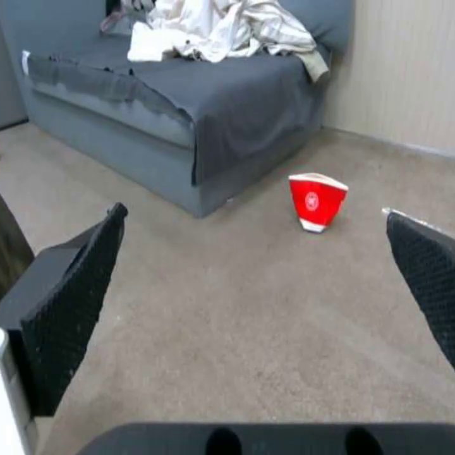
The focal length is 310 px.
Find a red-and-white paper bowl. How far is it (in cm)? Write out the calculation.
Pixel: (318, 194)
Opposite edges: (291, 191), (337, 212)
Size in the image = sqrt((337 - 291)^2 + (212 - 191)^2) = 51 px
Real size: about 12.8 cm
Depth = focal length * real size / size in the image = 310 * 12.8 / 51 = 77.8 cm
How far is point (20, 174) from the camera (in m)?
1.228
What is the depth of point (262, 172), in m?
1.056
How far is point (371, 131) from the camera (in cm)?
123.1
